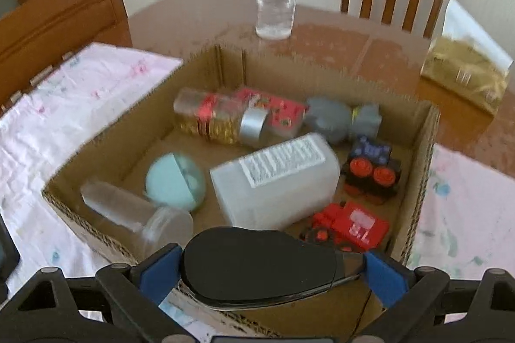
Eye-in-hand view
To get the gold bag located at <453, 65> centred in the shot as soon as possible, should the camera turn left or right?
right
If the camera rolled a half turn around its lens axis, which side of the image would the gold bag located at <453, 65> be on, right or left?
left
